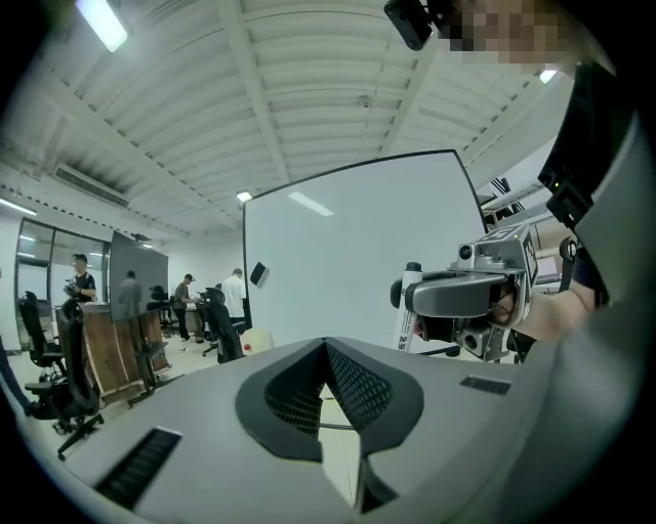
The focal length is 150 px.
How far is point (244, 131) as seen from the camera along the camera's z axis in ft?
4.527

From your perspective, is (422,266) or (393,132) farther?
(393,132)

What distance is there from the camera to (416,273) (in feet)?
0.412

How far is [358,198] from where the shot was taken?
65.1 cm

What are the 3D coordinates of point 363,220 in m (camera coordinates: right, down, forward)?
(0.161, -0.163, 0.637)

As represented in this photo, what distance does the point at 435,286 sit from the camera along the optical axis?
4.18 inches

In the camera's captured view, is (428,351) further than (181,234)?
No

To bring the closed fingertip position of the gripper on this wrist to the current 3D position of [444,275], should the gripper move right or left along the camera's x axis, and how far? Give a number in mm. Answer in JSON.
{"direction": "right", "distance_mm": 132}

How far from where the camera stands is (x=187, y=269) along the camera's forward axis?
11.606ft

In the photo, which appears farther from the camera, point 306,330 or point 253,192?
point 253,192

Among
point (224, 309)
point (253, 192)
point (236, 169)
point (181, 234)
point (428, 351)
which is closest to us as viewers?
point (428, 351)

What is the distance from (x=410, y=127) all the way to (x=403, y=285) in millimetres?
2497

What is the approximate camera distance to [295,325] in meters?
0.683

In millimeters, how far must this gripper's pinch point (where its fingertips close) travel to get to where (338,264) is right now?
544

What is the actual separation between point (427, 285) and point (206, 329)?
3.240 meters

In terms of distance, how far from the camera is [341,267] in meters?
0.646

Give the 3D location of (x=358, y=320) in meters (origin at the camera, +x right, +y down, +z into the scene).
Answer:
(0.136, 0.259, 0.609)

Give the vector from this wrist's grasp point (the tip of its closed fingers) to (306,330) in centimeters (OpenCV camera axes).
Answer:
(-9.2, 27.3, 55.6)

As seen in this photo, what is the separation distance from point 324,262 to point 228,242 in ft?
13.445

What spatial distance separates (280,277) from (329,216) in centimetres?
37.0

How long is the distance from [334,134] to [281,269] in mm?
1932

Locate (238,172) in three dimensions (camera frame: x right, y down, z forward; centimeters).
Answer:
(-136.6, -136.0, 206.3)

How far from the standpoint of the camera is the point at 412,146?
189.7cm

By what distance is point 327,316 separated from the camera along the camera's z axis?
25.43 inches

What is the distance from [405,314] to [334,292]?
53.4cm

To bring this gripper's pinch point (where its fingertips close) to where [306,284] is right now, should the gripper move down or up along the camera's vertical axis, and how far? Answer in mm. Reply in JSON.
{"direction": "down", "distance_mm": 60}

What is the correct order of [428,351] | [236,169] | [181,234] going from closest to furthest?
1. [428,351]
2. [236,169]
3. [181,234]
